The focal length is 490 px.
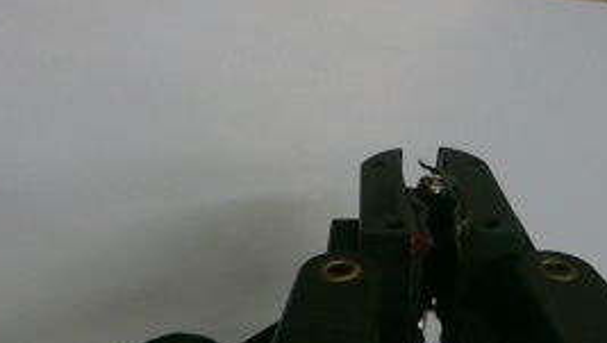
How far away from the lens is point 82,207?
0.444 ft

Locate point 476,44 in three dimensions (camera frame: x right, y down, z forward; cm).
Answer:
(8.2, -6.1, 22.6)

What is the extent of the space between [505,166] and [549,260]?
0.12 metres

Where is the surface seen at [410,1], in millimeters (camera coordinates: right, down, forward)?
(51, -82, 231)

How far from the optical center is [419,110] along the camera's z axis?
190mm

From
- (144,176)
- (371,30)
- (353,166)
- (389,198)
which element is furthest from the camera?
(371,30)

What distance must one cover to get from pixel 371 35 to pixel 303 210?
95mm

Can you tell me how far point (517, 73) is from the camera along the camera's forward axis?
0.729 ft

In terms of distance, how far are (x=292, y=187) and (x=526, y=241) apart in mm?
89

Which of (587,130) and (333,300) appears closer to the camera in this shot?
(333,300)

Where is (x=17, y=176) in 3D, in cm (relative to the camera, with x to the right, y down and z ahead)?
(-7.2, 0.1, 13.6)

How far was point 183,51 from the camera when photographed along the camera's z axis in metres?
0.17

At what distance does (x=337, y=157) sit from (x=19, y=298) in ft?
0.31

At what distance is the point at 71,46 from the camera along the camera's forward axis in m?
0.16

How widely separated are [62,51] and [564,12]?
10.11 inches

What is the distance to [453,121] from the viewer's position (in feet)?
0.63

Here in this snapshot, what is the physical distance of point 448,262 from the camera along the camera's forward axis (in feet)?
0.27

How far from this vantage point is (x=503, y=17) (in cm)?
24.8

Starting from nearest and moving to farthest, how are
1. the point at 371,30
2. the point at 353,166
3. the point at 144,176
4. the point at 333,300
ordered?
1. the point at 333,300
2. the point at 144,176
3. the point at 353,166
4. the point at 371,30

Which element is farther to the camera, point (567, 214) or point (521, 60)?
point (521, 60)

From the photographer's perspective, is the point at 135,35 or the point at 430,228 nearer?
the point at 430,228

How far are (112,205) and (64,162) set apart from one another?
0.02m

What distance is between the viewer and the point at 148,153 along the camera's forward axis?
0.15 m
